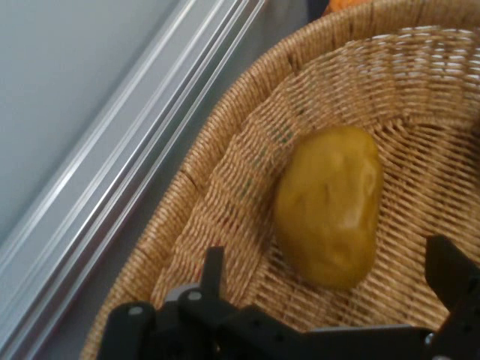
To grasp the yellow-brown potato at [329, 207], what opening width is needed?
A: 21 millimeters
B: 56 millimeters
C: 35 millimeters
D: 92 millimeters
B
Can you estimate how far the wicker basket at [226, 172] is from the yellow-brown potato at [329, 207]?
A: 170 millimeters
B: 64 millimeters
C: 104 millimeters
B
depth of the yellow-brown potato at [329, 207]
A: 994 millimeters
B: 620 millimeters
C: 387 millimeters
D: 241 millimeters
D
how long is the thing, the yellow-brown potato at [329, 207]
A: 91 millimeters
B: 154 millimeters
A
